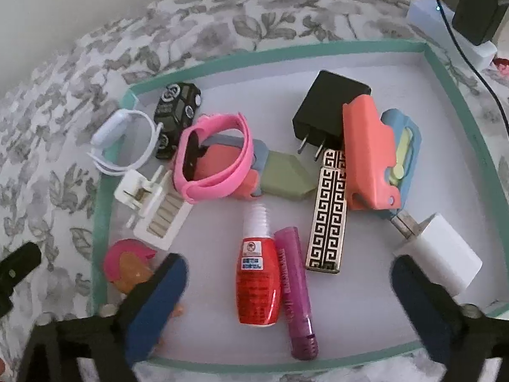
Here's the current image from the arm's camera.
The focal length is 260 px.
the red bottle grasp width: 2.5 cm.
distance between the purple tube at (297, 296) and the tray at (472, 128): 17.4 cm.
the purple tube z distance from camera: 13.8 cm.
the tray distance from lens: 16.1 cm.
